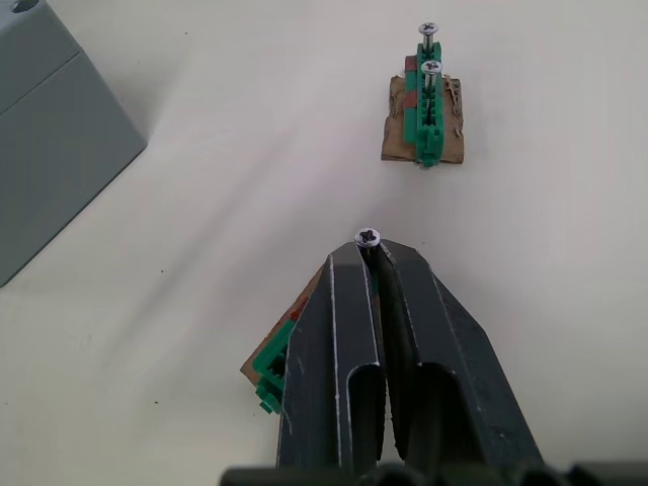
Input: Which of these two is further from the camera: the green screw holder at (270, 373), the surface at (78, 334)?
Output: That's the surface at (78, 334).
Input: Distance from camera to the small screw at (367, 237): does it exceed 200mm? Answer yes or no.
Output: no
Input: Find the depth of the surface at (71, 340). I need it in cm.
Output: Roughly 11.6cm.
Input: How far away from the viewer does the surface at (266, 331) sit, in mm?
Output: The camera is 110mm from the surface at (266, 331).
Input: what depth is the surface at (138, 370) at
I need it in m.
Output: 0.109m, roughly.
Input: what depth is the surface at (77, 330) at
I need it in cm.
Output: It's roughly 11.7cm from the lens.
